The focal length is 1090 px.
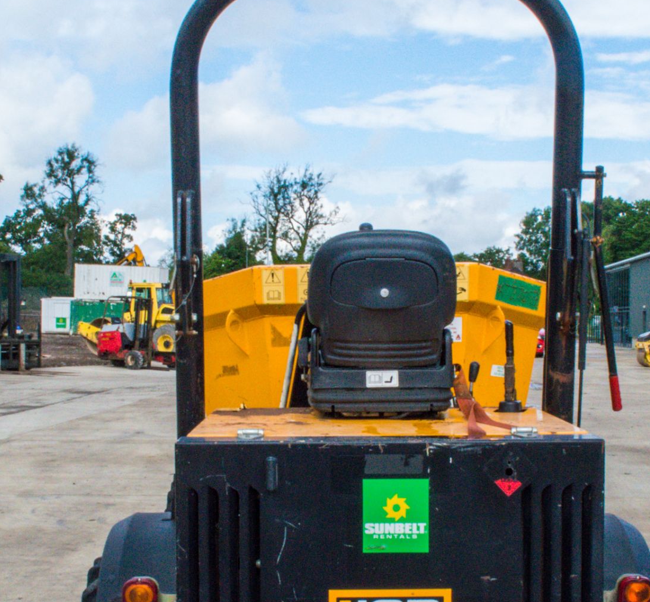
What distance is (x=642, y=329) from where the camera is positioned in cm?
5953

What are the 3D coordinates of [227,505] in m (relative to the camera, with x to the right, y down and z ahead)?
(-0.26, 0.54, 2.89)

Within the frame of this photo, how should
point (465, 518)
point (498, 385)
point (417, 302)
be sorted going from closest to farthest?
point (465, 518)
point (417, 302)
point (498, 385)

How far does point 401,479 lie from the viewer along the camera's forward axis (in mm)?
2849

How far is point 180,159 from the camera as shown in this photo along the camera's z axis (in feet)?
11.8

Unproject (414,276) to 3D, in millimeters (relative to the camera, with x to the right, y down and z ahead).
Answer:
(277, -74, 3359)

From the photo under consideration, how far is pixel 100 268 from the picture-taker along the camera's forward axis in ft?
223

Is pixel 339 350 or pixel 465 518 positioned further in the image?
pixel 339 350

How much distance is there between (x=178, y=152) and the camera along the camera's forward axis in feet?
11.8

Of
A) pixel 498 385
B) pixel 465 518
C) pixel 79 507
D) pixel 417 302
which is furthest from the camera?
pixel 79 507

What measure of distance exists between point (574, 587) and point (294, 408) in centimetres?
139

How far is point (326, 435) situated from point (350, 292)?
0.56 metres

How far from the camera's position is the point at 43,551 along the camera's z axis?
7.48m

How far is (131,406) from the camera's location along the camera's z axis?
19646mm

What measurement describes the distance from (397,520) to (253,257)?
5897 centimetres

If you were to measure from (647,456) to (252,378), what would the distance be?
8.33 metres

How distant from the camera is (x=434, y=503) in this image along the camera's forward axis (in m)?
2.84

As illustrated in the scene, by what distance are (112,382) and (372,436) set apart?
80.8 ft

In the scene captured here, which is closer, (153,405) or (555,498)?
(555,498)

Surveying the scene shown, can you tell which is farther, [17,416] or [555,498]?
[17,416]

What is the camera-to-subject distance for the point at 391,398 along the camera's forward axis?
340 cm

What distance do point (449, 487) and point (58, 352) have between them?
1577 inches

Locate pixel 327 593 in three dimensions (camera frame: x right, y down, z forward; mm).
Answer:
(6, 774, 2862)
